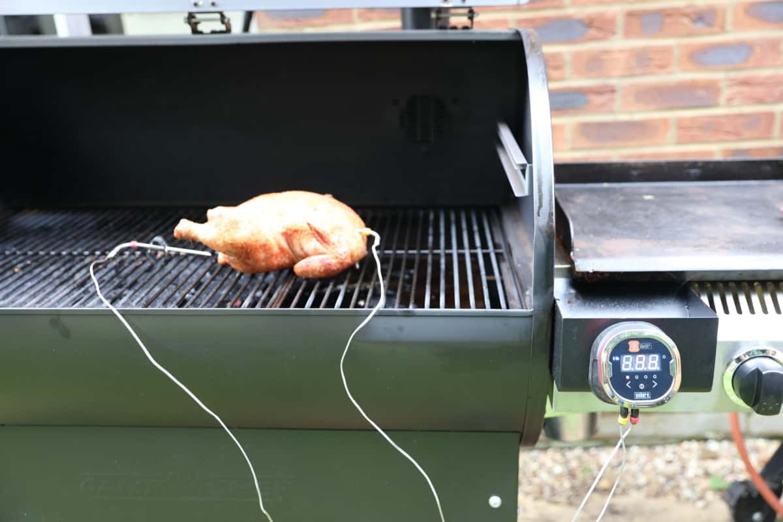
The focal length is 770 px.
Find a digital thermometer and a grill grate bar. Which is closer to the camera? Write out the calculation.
Digital thermometer: at (634, 365), depth ≈ 73.7 cm
Grill grate bar: at (467, 260), depth ≈ 96.0 cm
Compare the depths: 73.7 < 96.0
Closer to the camera: digital thermometer
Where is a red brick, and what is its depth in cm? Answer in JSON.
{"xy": [622, 62], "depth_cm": 149.2}
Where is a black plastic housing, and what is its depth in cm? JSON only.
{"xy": [630, 307], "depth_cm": 76.3}
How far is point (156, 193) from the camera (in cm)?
120.3
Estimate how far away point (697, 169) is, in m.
1.111
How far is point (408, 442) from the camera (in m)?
0.856
